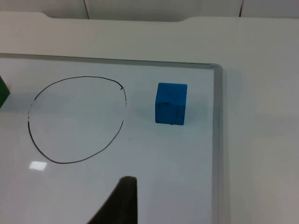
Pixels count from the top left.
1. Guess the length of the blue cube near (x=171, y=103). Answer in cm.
6.9 cm
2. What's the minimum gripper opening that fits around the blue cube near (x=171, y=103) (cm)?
4.7 cm
